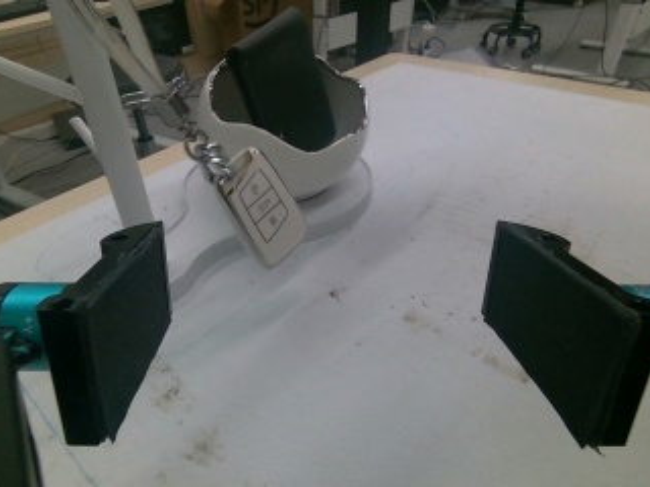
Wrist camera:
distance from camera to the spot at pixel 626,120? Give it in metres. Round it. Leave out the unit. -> 0.52
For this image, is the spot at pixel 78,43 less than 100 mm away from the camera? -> no
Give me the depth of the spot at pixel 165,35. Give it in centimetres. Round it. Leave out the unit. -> 257
